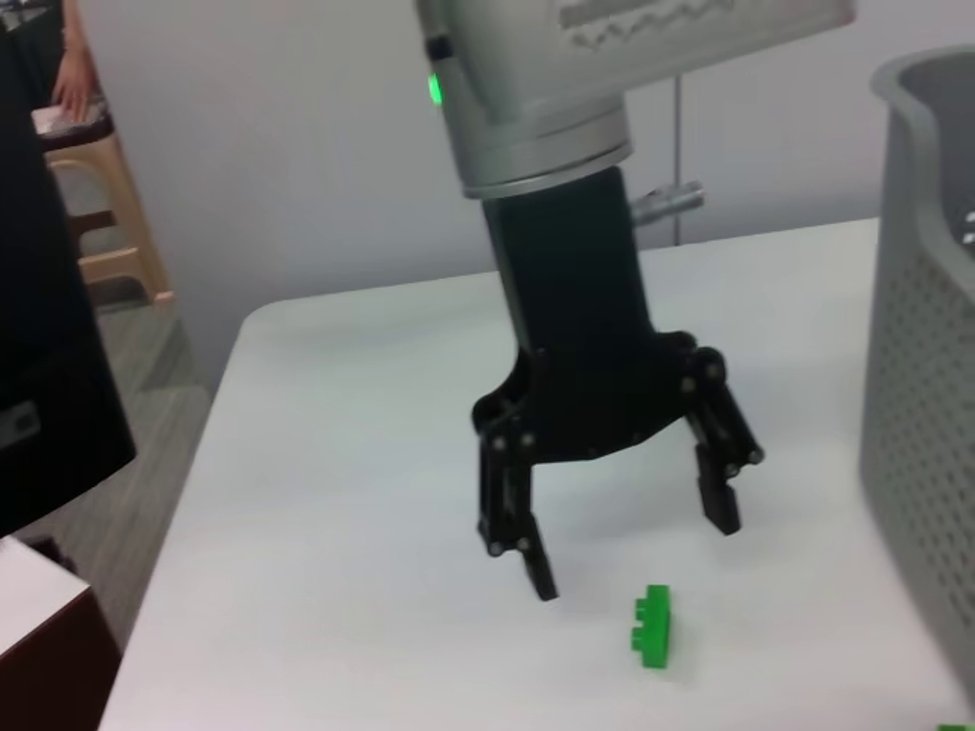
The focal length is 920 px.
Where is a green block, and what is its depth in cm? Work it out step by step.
Position in the image: (654, 625)
Opposite edges: (647, 667), (654, 585)
Size in the image = √((654 - 647)² + (667 - 585)²) = 82 px
True size ≈ 3.3 cm
Distance = focal length × true size / size in the image = 920 × 3.3 / 82 = 37.0 cm
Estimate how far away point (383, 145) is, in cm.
65.1
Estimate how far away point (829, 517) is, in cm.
42.9
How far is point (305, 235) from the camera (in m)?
0.684
